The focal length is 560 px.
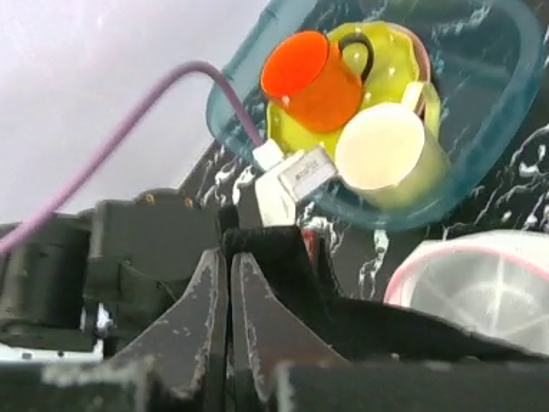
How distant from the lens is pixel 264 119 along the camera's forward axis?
0.739m

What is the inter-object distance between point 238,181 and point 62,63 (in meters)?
0.270

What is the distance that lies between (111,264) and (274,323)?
8.78 inches

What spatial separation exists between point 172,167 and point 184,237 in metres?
0.544

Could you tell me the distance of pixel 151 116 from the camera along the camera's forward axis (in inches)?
31.44

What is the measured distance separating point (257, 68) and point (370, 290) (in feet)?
1.119

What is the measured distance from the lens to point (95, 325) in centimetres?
34.7

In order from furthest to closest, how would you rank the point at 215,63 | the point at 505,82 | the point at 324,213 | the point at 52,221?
the point at 215,63 → the point at 324,213 → the point at 505,82 → the point at 52,221

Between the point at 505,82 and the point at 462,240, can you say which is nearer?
the point at 462,240

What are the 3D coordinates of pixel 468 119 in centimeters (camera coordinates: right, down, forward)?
(19.5, -8.8, 58.1)

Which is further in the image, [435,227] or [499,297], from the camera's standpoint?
[435,227]

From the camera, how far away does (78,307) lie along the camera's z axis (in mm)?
346

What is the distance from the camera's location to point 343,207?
524 mm

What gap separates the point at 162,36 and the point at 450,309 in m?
0.529

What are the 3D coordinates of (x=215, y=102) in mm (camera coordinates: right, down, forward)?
(-76, -132, 712)

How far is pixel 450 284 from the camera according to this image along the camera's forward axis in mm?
423

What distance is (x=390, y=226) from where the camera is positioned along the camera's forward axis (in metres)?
0.495

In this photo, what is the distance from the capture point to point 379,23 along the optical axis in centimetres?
65.3

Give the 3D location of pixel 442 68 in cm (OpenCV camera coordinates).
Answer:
(18.4, -15.2, 62.6)

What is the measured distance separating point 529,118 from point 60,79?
0.543 m

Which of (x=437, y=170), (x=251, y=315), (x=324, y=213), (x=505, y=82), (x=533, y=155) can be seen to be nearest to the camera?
(x=251, y=315)

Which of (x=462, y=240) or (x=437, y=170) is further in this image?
(x=437, y=170)

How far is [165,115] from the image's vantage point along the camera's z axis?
2.657ft
